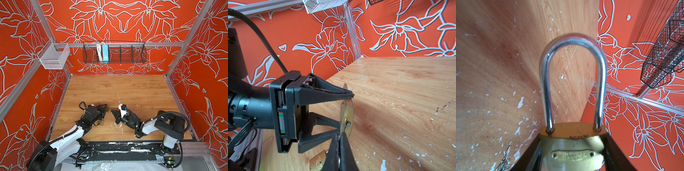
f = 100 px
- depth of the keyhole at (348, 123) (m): 0.135
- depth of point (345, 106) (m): 0.131
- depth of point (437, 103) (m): 0.251
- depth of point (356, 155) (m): 0.215
